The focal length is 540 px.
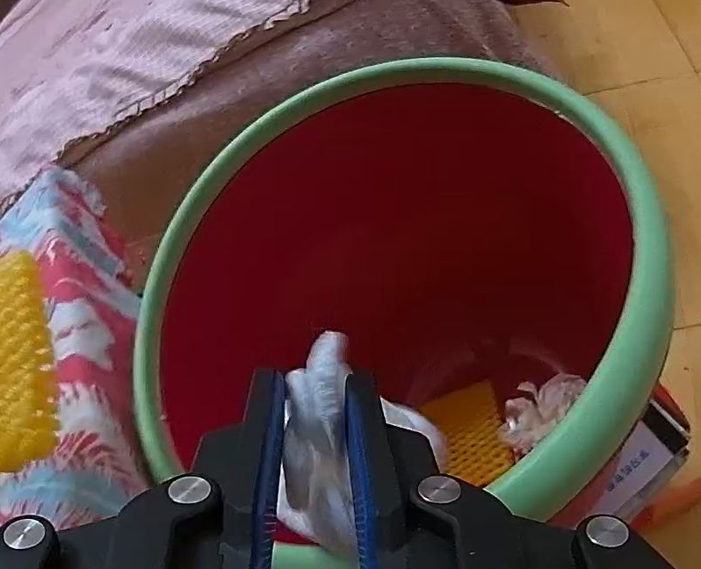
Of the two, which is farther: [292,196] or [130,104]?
[130,104]

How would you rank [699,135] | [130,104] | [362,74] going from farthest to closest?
[699,135] > [130,104] > [362,74]

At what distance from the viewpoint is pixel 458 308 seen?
390 millimetres

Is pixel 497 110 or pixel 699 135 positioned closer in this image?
pixel 497 110

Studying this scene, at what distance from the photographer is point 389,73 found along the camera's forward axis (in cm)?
26.6

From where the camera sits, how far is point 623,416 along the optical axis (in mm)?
132

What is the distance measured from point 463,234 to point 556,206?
7.5 centimetres

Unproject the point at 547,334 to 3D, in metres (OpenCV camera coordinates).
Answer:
(0.145, 0.038, 0.380)

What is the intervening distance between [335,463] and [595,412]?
72 millimetres

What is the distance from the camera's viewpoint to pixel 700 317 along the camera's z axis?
2.012 feet

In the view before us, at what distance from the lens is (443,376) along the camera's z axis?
0.425 meters

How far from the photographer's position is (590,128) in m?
0.192

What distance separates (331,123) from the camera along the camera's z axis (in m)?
0.289

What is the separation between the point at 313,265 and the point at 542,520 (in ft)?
0.756

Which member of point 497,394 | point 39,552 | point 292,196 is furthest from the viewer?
point 497,394

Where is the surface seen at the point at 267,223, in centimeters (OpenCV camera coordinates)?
(-4.8, -3.5, 30.9)

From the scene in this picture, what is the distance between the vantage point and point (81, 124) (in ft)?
2.312

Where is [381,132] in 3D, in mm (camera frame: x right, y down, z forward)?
(18, -83, 291)

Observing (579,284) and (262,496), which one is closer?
(262,496)

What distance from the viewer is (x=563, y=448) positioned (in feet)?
0.428

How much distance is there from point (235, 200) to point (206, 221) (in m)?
0.020

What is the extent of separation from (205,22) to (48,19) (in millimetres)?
1488

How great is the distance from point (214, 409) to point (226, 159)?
13.6 centimetres
